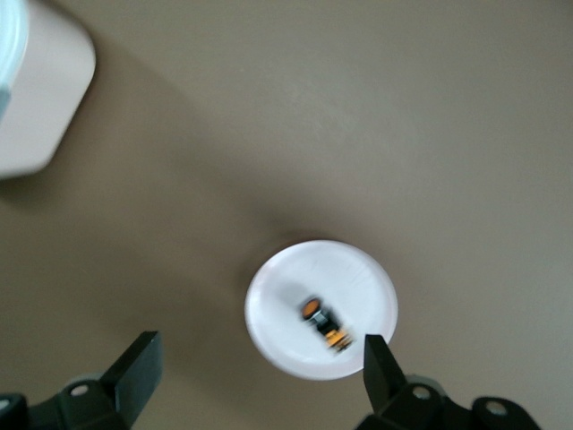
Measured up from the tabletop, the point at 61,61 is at 84 millimeters.
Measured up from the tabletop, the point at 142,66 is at 0 millimeters.
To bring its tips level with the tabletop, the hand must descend 276 millimeters.
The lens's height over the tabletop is 425 millimeters.
